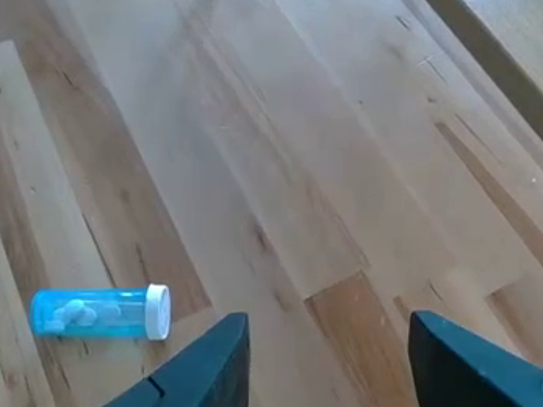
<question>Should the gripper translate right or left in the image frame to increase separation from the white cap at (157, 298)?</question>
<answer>right</answer>
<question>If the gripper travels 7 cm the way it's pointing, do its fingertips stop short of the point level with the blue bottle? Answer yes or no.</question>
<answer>yes</answer>
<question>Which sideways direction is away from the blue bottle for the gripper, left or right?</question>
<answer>right</answer>
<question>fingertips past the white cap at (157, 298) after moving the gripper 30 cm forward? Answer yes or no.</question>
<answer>yes</answer>
